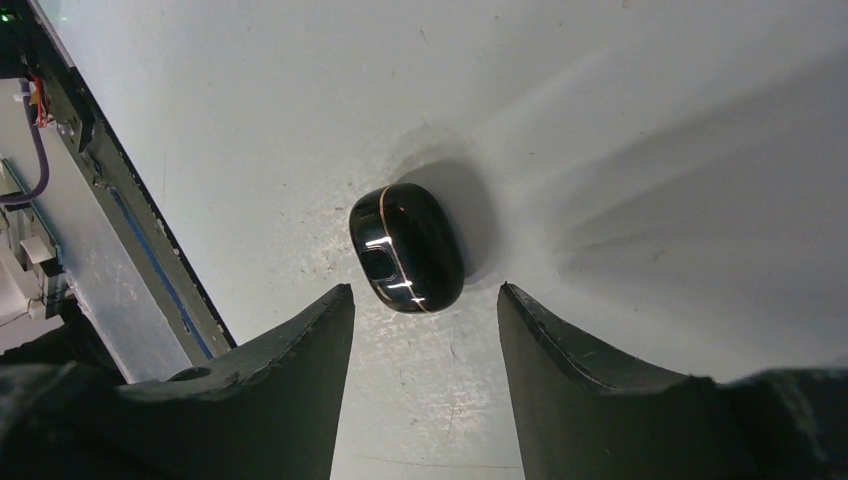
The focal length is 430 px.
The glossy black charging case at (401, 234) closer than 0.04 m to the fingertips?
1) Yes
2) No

1)

